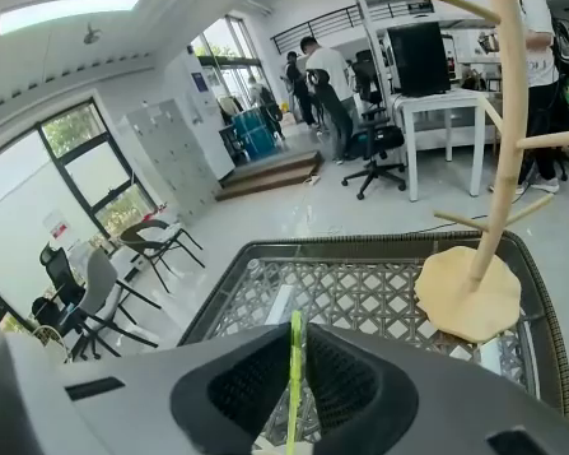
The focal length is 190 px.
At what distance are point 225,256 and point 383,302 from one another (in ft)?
5.468

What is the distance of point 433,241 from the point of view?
28.1cm

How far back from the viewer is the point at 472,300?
0.550ft

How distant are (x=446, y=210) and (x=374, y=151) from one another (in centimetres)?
71.5

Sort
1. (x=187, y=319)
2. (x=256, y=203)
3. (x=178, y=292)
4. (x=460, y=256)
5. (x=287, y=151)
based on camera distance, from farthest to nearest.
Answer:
(x=287, y=151) > (x=256, y=203) > (x=178, y=292) > (x=187, y=319) > (x=460, y=256)

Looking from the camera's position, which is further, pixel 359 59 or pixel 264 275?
pixel 359 59

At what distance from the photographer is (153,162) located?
2.283 meters

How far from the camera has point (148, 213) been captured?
2.920 meters

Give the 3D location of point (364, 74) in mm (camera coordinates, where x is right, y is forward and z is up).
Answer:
(1136, 2269, 2283)

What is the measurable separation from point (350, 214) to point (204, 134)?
283.3 centimetres

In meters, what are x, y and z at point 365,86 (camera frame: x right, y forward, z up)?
(1.195, 2.397, 2.174)

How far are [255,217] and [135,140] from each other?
194.4cm

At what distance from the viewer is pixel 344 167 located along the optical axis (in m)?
2.272

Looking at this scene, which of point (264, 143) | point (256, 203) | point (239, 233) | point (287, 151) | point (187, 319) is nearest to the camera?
point (187, 319)

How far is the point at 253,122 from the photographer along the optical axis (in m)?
3.436

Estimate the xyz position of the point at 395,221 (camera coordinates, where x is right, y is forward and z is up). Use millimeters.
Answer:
(796, 1252, 50)

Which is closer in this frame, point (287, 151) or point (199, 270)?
point (199, 270)

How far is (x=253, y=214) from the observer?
220.9cm

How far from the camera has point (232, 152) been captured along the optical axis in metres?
4.001

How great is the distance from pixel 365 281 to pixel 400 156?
200.6 cm

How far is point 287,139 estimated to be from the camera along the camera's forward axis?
157.69 inches

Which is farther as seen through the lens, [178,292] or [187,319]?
[178,292]

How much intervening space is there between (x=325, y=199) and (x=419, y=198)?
0.863m
